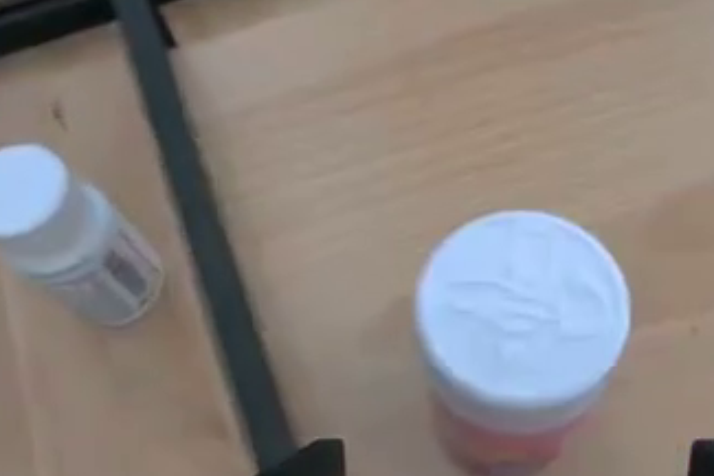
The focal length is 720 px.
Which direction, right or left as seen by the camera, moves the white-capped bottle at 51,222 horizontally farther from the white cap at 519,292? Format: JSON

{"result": "left"}

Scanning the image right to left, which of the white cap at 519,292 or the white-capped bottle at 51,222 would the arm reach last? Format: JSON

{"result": "the white-capped bottle"}

